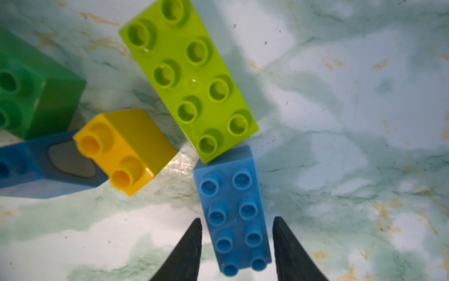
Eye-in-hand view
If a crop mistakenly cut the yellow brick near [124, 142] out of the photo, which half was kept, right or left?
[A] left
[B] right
B

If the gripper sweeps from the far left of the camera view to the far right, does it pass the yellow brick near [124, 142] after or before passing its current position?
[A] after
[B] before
B

